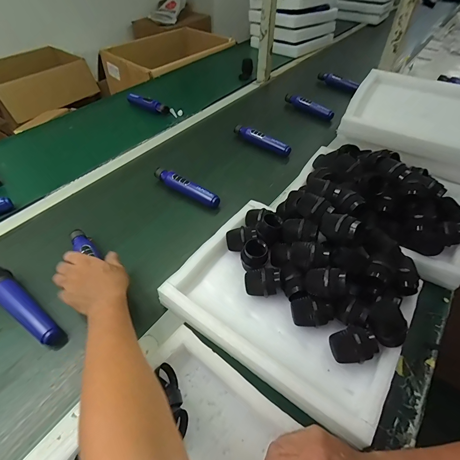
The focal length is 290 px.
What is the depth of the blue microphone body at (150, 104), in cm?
101.0
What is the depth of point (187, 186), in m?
0.70
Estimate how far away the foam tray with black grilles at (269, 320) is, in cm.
48.0
